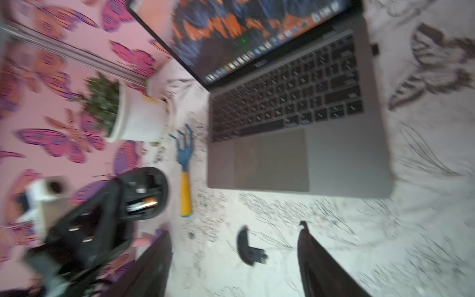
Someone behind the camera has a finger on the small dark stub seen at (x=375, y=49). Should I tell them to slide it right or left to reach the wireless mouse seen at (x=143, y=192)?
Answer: left
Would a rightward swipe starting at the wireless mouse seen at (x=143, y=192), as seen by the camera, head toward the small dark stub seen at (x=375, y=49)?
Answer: yes
